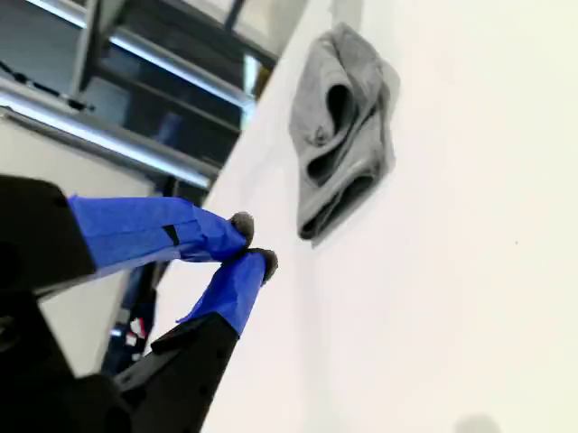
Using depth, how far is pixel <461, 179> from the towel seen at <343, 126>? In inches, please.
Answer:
5.4 inches
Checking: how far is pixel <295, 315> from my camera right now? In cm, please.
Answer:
34.3 centimetres
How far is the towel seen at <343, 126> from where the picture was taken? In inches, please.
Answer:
13.5 inches
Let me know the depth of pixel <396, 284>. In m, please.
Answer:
0.244 metres
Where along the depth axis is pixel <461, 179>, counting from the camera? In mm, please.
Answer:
230 millimetres
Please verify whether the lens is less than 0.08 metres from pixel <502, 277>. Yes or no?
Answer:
no
